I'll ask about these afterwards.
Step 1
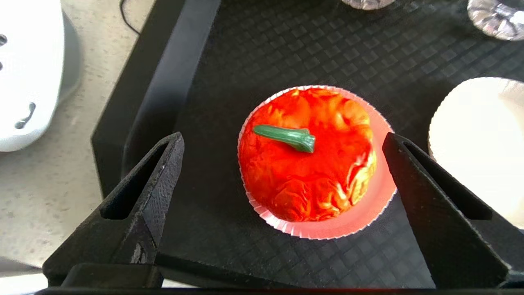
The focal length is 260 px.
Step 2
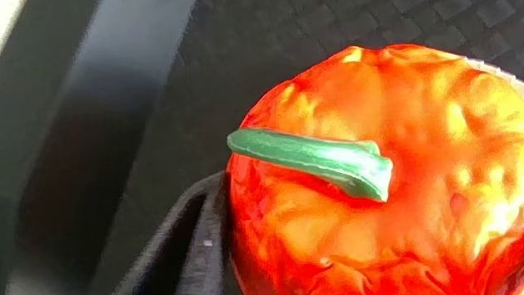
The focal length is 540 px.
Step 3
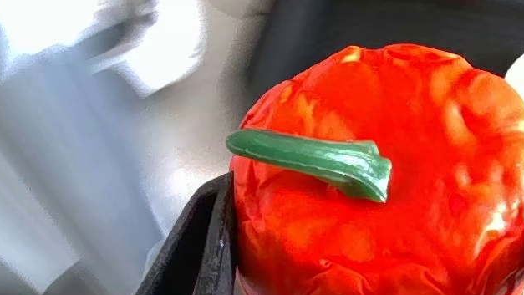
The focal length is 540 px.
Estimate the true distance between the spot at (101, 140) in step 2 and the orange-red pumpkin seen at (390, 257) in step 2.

14.6 cm.

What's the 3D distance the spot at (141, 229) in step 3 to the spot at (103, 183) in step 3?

5.7 cm.

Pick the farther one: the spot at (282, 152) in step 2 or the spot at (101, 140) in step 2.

The spot at (101, 140) in step 2.

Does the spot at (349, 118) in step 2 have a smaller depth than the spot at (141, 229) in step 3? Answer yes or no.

Yes.

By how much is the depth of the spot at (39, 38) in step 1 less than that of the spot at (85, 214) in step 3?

15.5 cm.

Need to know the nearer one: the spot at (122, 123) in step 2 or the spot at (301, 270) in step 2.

The spot at (301, 270) in step 2.

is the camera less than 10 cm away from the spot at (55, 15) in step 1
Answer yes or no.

No.

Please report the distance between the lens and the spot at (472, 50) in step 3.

49.9 cm.

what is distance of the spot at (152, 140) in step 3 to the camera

46.5 cm.

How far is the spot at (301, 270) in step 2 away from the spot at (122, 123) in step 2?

13.9 cm.

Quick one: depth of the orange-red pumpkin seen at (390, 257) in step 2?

8.7 cm.

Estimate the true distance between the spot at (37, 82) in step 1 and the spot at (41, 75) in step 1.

0.5 cm.

